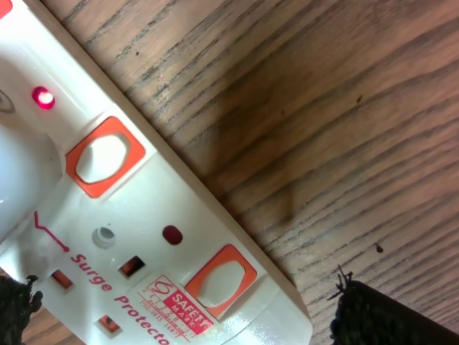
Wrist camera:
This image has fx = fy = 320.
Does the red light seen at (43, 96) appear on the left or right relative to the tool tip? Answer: I'd say left.
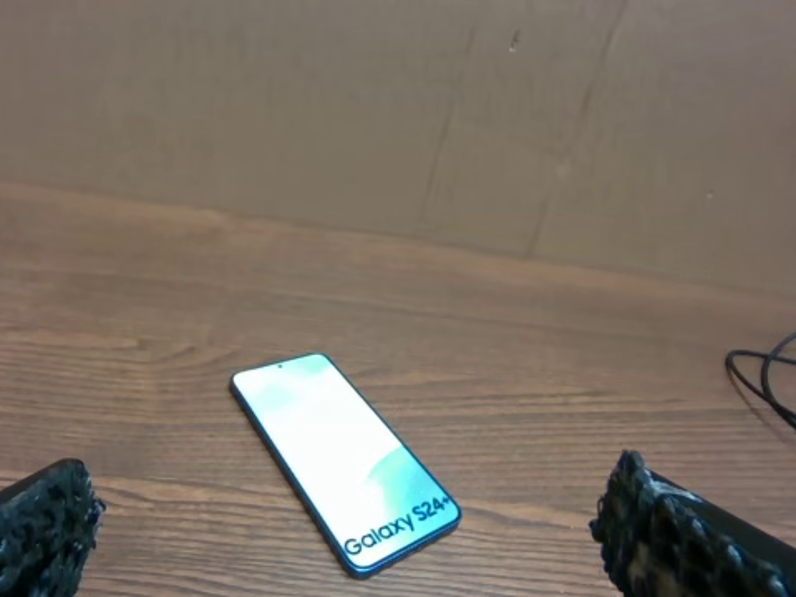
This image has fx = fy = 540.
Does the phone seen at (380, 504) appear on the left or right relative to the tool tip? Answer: I'd say right.
